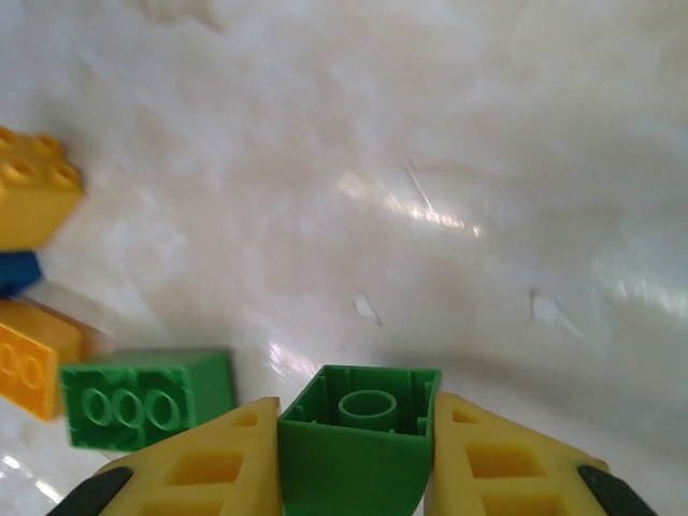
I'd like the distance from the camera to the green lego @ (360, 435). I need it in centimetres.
About 7.3 centimetres.

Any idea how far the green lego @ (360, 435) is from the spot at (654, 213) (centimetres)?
Just about 8.8 centimetres.

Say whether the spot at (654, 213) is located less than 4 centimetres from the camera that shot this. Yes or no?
no

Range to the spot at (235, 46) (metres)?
Maybe 0.143 metres.

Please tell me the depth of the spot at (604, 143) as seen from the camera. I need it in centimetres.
Estimated at 10.4 centimetres.

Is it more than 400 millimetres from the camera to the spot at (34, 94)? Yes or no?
no

